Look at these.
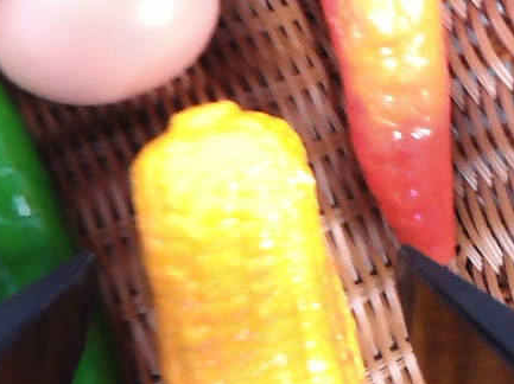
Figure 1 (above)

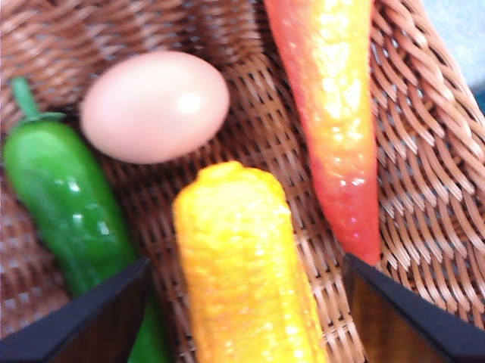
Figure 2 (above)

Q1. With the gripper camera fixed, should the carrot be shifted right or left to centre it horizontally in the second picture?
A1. left

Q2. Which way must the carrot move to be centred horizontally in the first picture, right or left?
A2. left

